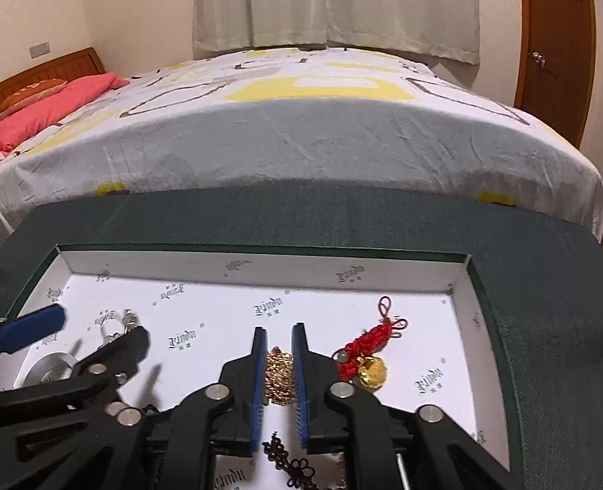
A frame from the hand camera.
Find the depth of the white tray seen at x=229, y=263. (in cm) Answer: 18.2
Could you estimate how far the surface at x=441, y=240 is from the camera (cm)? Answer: 24.9
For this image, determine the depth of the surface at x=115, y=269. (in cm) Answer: 19.6
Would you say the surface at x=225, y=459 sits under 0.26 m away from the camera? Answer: Yes.
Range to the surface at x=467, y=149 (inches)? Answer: 11.9
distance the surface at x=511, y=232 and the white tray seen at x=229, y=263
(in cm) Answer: 29.2
